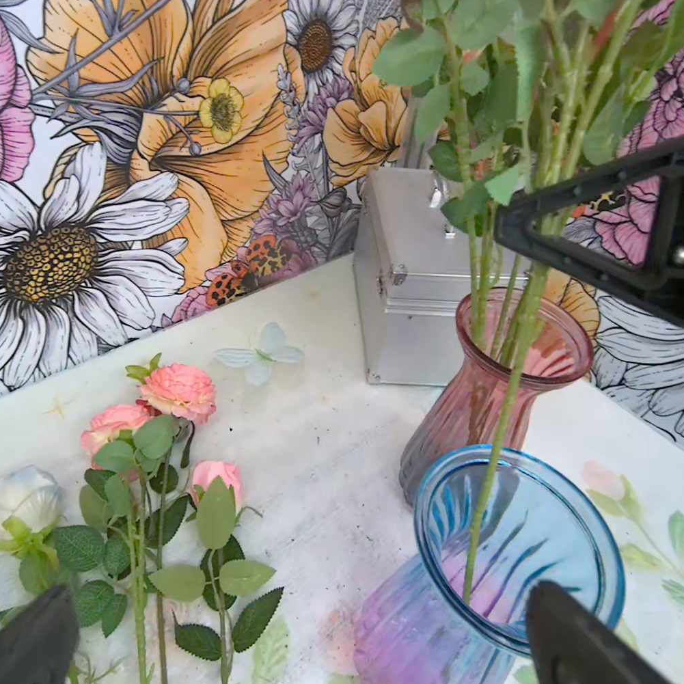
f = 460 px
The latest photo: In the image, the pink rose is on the left.
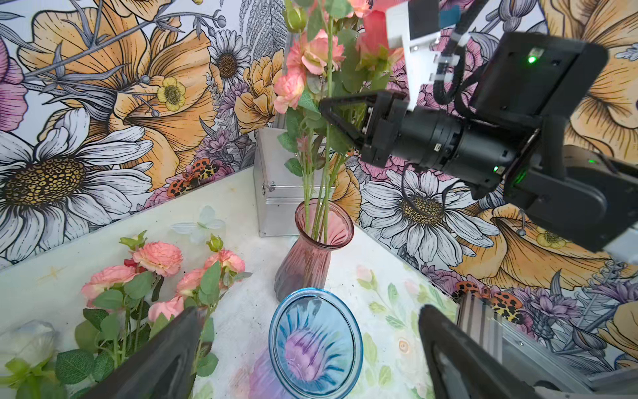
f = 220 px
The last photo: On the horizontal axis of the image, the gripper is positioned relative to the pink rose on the right.
